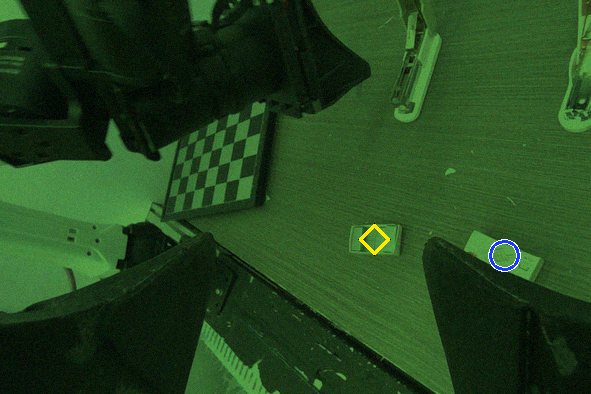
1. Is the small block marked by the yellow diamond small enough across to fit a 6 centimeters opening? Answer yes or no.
yes
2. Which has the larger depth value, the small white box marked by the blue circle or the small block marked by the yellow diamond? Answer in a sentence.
The farther one is the small block.
